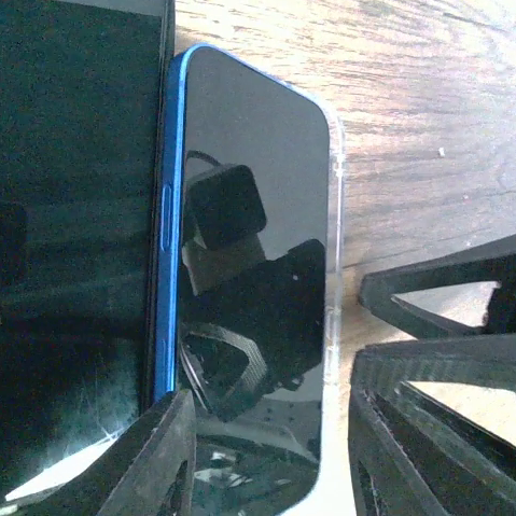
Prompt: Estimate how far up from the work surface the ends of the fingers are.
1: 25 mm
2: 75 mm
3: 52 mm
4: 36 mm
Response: 3

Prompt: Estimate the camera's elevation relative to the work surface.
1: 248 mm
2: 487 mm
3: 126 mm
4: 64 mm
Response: 3

